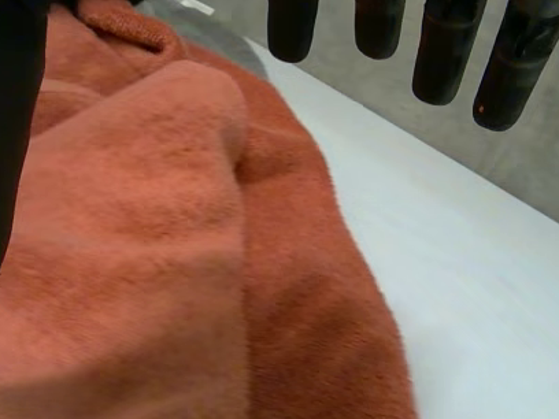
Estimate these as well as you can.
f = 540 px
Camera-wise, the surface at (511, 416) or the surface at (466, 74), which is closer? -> surface at (511, 416)
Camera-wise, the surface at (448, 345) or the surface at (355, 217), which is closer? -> surface at (448, 345)
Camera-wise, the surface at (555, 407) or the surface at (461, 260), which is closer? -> surface at (555, 407)
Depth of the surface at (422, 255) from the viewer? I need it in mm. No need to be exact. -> 385
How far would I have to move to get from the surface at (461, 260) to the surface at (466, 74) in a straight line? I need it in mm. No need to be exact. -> 332
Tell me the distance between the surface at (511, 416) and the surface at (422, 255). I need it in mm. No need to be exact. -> 144
